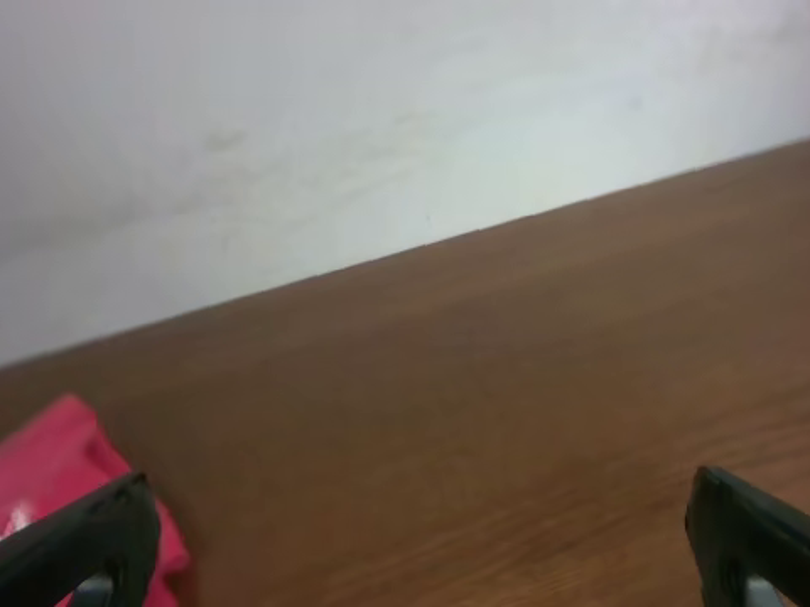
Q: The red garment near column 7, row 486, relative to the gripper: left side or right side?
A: Left
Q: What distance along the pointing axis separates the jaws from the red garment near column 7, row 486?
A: 18.3 cm
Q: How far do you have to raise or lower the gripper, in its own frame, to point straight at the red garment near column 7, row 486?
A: 17.9 cm down
